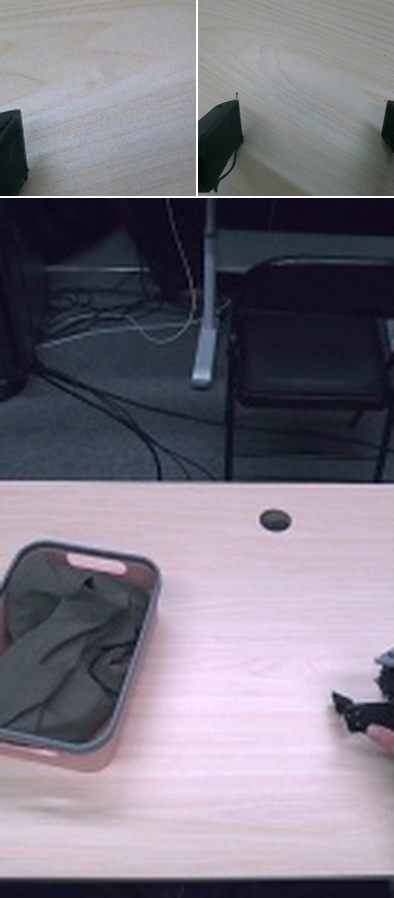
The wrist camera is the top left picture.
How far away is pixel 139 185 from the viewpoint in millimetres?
96

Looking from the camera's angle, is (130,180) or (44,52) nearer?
(130,180)

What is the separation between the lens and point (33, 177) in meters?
0.100

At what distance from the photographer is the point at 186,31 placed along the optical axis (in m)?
0.127

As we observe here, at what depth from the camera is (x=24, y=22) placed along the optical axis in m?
0.134

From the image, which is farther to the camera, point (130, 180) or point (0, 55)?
point (0, 55)

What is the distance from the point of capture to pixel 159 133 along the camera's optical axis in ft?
0.344

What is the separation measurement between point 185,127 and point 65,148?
0.132 ft

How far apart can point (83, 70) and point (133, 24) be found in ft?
0.097

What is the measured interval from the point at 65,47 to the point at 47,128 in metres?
0.035

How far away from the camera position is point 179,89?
0.113 meters

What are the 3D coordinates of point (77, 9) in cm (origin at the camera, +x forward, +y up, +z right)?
(13.7, 3.7, -0.8)

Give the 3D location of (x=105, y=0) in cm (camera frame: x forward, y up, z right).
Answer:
(13.8, 4.1, 0.3)

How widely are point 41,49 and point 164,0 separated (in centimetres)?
5.5

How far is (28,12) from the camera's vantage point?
0.450ft

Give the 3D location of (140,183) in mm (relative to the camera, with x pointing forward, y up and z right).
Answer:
(97, -26, 13)

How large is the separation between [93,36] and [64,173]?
5.6 cm

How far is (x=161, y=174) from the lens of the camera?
98 mm

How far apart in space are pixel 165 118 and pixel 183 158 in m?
0.015

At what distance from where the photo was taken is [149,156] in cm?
10.1
